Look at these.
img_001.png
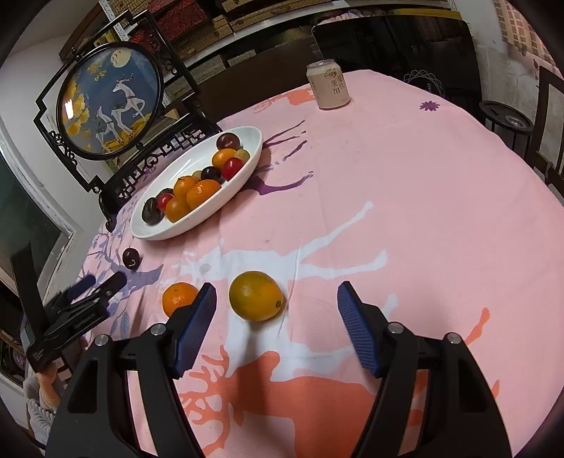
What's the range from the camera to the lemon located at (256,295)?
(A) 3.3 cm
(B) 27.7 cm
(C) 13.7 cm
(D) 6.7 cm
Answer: (C) 13.7 cm
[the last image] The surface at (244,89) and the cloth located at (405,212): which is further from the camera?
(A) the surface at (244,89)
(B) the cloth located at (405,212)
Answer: (A) the surface at (244,89)
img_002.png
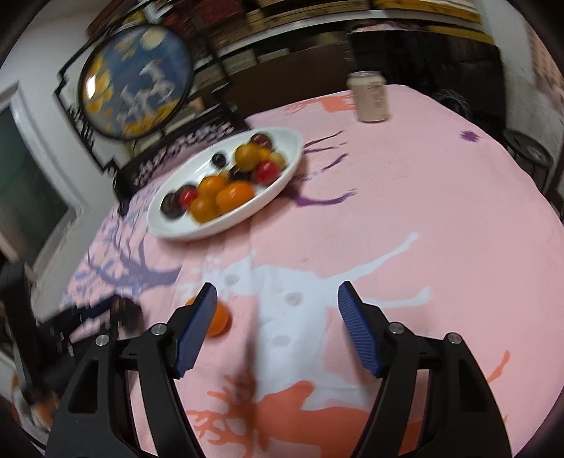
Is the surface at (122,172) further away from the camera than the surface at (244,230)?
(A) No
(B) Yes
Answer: (B) Yes
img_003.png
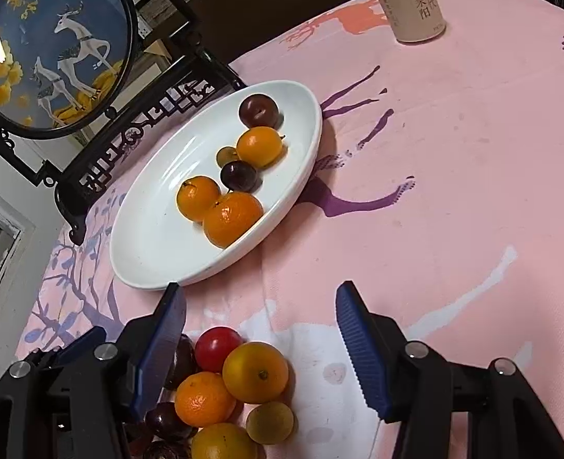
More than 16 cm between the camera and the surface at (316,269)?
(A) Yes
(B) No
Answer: (A) Yes
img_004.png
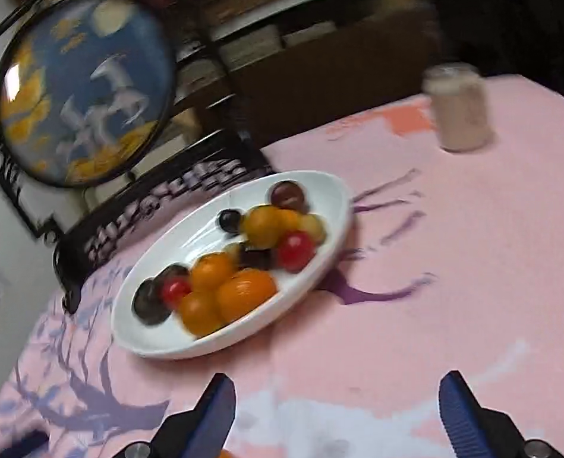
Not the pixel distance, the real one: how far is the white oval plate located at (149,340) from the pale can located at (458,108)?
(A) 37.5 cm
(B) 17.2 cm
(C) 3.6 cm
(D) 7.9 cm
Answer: (A) 37.5 cm
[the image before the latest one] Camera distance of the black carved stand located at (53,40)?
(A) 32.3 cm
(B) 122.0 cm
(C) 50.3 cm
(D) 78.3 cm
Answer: (A) 32.3 cm
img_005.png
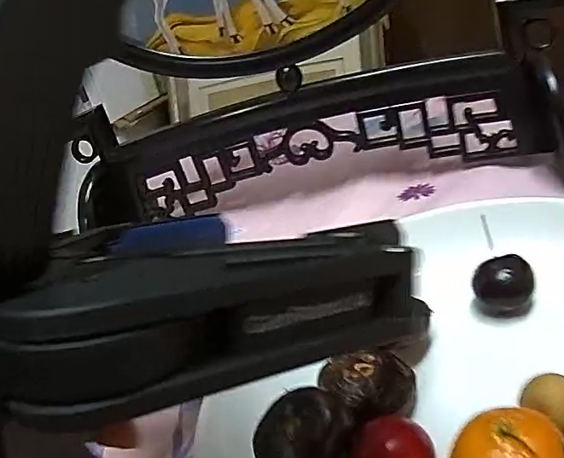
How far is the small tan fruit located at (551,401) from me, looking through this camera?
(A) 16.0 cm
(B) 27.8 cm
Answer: (A) 16.0 cm
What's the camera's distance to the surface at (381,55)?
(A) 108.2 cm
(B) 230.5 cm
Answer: (A) 108.2 cm
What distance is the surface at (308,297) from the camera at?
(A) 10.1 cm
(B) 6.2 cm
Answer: (A) 10.1 cm
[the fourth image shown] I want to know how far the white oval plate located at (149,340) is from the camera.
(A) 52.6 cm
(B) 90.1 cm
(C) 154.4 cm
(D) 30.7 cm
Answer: (D) 30.7 cm
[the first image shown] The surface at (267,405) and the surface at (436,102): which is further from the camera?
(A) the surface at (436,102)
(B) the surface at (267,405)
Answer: (A) the surface at (436,102)
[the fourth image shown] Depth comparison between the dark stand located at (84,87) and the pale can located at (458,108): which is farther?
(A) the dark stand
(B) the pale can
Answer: (A) the dark stand
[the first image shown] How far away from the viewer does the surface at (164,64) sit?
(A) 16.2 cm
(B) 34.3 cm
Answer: (B) 34.3 cm
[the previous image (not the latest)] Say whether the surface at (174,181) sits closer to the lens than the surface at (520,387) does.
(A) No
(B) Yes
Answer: (A) No
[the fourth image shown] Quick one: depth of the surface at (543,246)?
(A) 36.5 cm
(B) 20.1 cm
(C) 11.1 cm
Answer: (B) 20.1 cm
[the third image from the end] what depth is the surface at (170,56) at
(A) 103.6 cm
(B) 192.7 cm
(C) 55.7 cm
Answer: (A) 103.6 cm
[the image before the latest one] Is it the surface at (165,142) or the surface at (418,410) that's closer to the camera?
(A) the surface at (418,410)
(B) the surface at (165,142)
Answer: (A) the surface at (418,410)
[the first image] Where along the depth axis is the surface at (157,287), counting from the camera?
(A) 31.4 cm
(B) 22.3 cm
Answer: (B) 22.3 cm
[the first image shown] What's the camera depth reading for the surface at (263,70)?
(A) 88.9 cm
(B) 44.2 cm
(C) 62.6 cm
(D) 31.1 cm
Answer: (A) 88.9 cm
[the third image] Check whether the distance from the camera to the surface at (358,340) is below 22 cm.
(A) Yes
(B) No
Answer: (A) Yes
